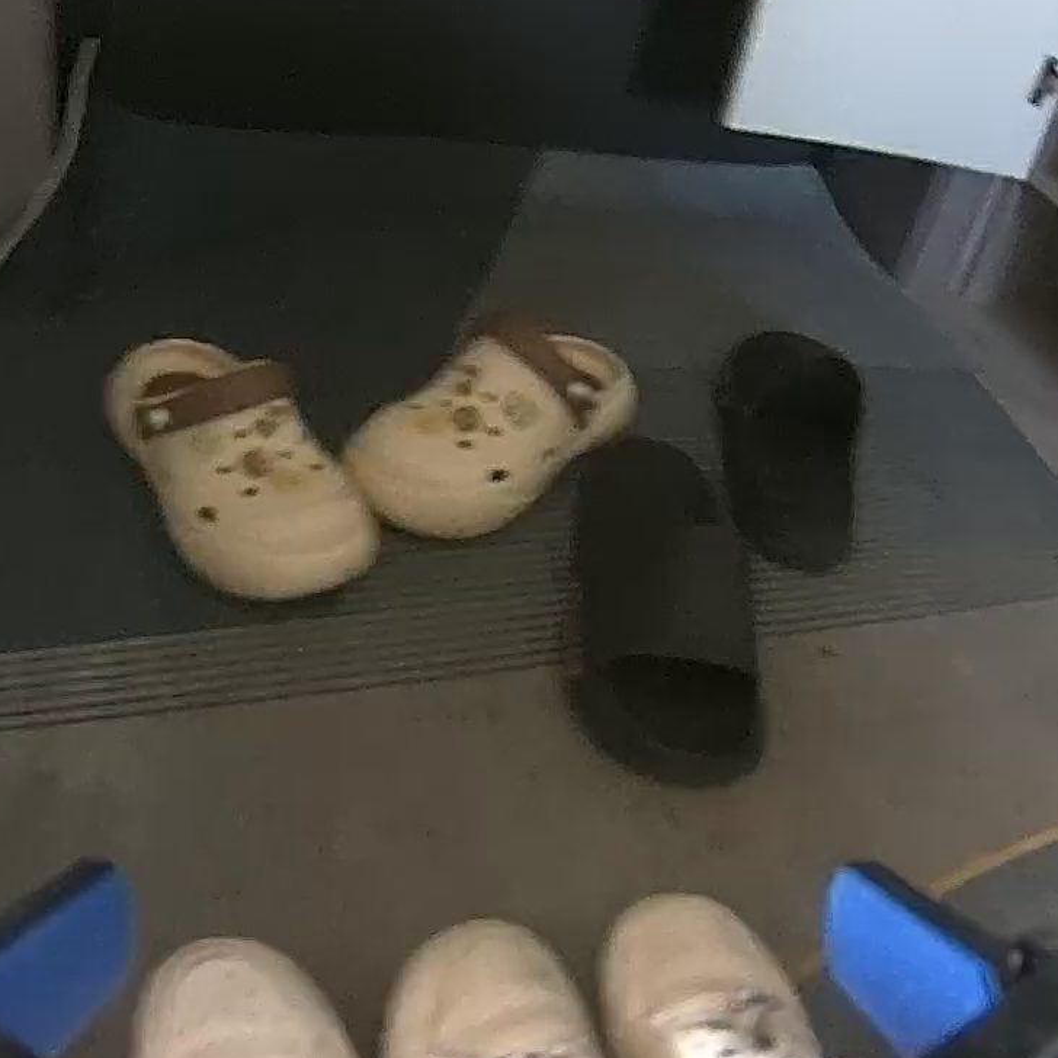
1. Which is nearer to bumping into the top border of the picture: the black slipper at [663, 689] or the cream sneaker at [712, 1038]?
the black slipper
2. If the cream sneaker were slid sideways to the nearer side edge of the photo, which edge would it reach, left or right?
right
3. Which way should the camera pan to push the cream sneaker further from the centre of the view, right or left?
left
